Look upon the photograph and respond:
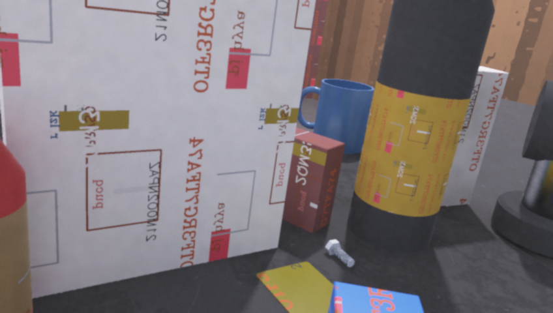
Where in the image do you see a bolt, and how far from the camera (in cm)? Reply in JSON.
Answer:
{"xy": [336, 250], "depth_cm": 41.8}

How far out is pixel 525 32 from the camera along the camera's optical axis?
2.483m

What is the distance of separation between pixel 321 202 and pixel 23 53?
289 millimetres

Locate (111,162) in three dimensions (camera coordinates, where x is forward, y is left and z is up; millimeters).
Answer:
(312, 113, -4)

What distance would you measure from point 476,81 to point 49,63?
0.438m

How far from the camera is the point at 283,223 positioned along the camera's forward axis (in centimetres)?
47.2

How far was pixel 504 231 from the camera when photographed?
50.5cm

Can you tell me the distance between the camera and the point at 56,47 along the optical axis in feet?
0.884

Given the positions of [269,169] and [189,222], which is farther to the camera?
[269,169]

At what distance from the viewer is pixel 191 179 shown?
1.147 ft

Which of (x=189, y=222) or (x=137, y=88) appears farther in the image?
(x=189, y=222)

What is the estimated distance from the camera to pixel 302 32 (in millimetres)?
355

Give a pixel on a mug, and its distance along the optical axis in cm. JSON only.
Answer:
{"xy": [340, 111], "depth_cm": 69.8}

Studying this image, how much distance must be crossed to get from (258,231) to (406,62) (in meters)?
0.197

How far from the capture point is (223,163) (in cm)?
36.0

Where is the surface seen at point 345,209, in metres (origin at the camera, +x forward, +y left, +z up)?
(0.524, -0.080, -0.061)

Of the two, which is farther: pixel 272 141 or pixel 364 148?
pixel 364 148

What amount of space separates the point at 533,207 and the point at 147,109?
0.423 meters

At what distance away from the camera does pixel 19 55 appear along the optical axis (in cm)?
26.1
